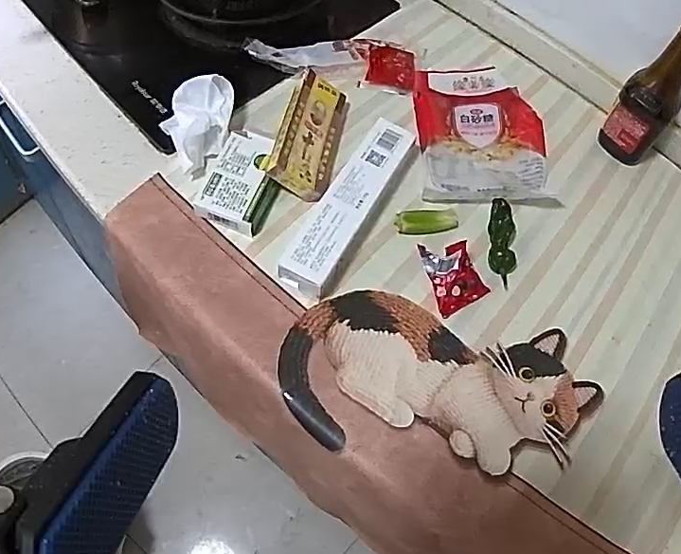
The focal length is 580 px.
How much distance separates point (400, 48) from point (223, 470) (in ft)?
3.067

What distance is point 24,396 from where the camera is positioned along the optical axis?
3.994 ft

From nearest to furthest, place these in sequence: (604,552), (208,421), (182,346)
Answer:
1. (604,552)
2. (182,346)
3. (208,421)

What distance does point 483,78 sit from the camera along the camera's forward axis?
0.695 meters

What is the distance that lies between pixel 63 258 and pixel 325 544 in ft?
3.052

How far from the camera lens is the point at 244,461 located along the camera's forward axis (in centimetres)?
121.7

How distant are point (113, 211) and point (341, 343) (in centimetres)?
27.2

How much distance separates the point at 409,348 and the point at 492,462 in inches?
5.16

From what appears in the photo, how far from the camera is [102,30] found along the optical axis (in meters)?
0.687

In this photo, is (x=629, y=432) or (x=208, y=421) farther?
(x=208, y=421)

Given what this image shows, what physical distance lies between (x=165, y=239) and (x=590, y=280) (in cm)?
44.9

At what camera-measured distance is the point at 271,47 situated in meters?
0.667

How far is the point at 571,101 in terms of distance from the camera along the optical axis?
2.338 feet

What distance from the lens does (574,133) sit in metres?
0.686

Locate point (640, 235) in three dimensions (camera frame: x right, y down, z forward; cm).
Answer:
(35.5, -4.3, 62.1)

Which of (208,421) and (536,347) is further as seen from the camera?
(208,421)

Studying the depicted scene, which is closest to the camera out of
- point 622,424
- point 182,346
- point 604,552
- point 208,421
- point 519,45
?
point 604,552

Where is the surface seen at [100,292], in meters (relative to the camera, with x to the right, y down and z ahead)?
(-0.595, 0.051, 1.352)

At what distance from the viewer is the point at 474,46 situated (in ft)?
2.436

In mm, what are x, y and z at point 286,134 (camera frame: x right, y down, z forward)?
(-57, -144, 577)

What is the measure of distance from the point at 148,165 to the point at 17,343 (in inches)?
36.93

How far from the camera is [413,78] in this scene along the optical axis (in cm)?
69.2

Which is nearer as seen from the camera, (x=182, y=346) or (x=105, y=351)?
(x=182, y=346)
